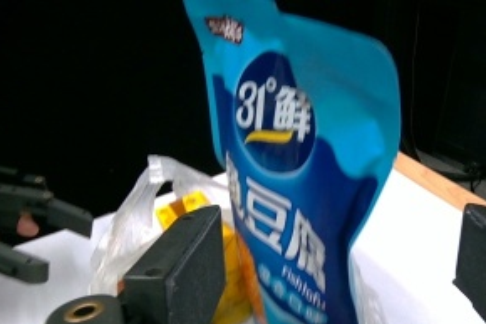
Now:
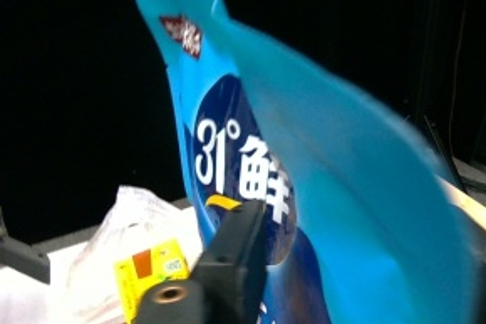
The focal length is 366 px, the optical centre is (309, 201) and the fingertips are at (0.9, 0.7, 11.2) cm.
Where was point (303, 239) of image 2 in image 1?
[320, 142]
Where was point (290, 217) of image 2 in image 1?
[310, 133]
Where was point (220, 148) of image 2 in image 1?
[260, 98]
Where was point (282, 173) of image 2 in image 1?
[306, 105]
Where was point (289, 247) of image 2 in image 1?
[309, 153]
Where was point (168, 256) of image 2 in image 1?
[197, 202]
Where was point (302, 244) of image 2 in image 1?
[319, 145]
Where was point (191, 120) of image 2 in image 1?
[234, 84]
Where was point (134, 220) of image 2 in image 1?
[167, 177]
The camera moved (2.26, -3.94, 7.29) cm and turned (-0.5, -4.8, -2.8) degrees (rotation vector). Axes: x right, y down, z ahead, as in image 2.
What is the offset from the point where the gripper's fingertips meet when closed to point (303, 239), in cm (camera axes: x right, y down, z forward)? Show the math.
Match in image 1: (320, 142)
Lens distortion: small
With the camera's turn undone = (320, 142) rotated by (0.5, 4.8, 2.8) degrees = (354, 140)
Shift in y = 140 - 239 = -99 px
Pixels from centre = 140 - 201 = -61 px
Depth = (focal length × move down - pixels from centre × move ahead) / shift = (366 × (-3.94) - (-61) × 7.29) / (-99) = (-1442.04 - (-444.69)) / (-99) = -997.35 / (-99) = 10.1 cm
Right of the camera = (x - centre x) × depth / focal length = (303 - 309) × 10.1 / 366 = -0.2 cm
Down from the camera = (y - centre y) × depth / focal length = (239 - 201) × 10.1 / 366 = 1.0 cm
From the fingertips = (right, down, depth) - fingertips = (-0.2, 1.0, 10.1) - (0.9, 0.7, 11.2) = (-1.1, 0.3, -1.1) cm
Between the fingers? yes
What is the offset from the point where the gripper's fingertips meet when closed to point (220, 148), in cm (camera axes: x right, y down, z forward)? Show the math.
Match in image 1: (260, 98)
Lens distortion: small
With the camera's turn undone = (260, 98) rotated by (0.5, 4.8, 2.8) degrees = (296, 94)
Shift in x = 296 - 220 = 76 px
Pixels from centre = 296 - 309 = -13 px
Depth = (focal length × move right - pixels from centre × move ahead) / shift = (366 × 2.26 - (-13) × 7.29) / 76 = (827.16 - (-94.77)) / 76 = 921.93 / 76 = 12.1 cm
Right of the camera = (x - centre x) × depth / focal length = (220 - 309) × 12.1 / 366 = -2.9 cm
Down from the camera = (y - centre y) × depth / focal length = (148 - 201) × 12.1 / 366 = -1.8 cm
From the fingertips = (right, down, depth) - fingertips = (-2.9, -1.8, 12.1) - (0.9, 0.7, 11.2) = (-3.8, -2.5, 0.9) cm
Between the fingers? no
